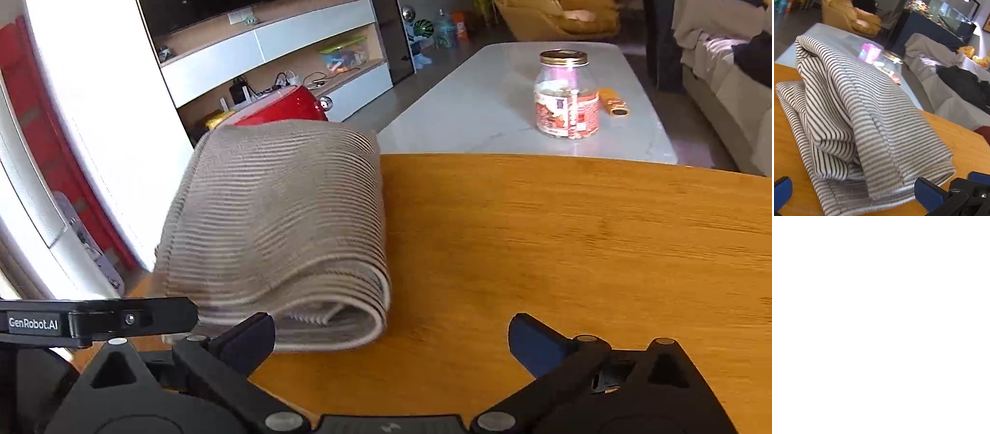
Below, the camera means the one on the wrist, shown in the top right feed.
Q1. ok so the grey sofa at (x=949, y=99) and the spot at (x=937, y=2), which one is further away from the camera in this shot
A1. the spot at (x=937, y=2)

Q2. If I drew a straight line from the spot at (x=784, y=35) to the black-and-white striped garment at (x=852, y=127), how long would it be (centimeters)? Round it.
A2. 249 cm

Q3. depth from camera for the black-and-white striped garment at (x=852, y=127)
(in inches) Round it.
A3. 6 in

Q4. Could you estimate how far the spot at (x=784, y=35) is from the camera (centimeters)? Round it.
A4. 211 cm

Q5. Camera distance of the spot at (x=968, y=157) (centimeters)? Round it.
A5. 36 cm

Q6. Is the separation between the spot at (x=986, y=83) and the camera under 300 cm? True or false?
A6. true

